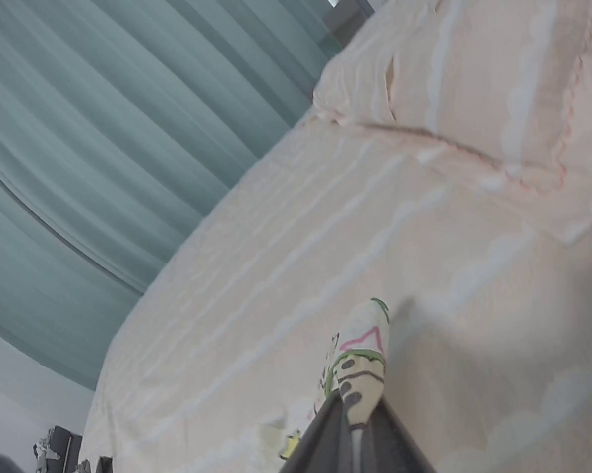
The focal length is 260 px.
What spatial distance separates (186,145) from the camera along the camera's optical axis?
1155mm

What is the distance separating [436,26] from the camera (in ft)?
0.55

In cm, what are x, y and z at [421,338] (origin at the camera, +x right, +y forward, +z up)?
(6.7, 12.1, -5.5)

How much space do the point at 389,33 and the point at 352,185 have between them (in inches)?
9.89

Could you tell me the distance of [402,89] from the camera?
0.22 metres

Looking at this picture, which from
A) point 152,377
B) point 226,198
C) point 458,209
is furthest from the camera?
point 226,198

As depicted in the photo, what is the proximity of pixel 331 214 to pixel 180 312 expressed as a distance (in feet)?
1.29

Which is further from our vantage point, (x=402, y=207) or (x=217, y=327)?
(x=217, y=327)

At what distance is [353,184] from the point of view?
0.28 m

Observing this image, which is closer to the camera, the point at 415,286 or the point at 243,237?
the point at 415,286

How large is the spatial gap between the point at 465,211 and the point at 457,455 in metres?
0.14

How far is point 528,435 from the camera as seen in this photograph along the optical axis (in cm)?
5.6

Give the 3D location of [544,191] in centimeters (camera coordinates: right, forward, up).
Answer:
(14.4, 10.7, 3.0)

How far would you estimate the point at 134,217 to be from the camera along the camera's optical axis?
1.27m

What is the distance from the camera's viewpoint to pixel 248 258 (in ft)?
1.26

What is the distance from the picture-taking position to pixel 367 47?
1.185 ft

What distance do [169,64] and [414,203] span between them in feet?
4.15

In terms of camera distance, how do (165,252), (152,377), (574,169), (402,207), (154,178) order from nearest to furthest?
(574,169)
(402,207)
(152,377)
(154,178)
(165,252)

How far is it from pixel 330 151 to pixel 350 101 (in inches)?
3.48

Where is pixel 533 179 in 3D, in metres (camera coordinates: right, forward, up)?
(0.145, 0.116, 0.040)

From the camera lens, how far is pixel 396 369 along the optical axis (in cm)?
12.1

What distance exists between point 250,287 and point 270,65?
113.4cm

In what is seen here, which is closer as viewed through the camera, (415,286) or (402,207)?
(415,286)
